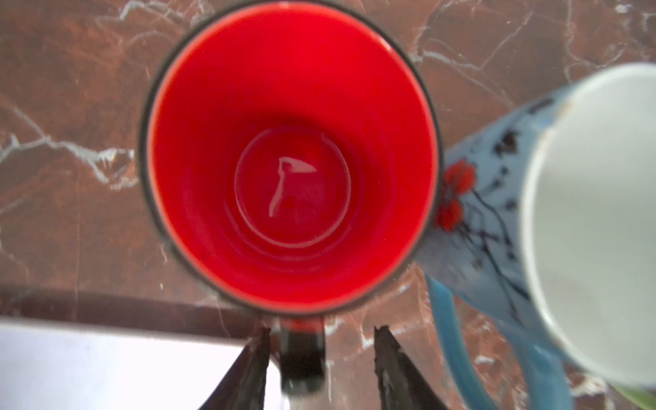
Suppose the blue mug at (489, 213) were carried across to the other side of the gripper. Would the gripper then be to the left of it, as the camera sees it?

No

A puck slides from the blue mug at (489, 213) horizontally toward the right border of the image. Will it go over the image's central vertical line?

No

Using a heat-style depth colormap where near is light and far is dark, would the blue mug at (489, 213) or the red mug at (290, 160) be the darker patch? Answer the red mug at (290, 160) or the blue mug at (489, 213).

The red mug

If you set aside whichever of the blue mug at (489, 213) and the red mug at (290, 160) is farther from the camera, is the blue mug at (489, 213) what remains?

Yes

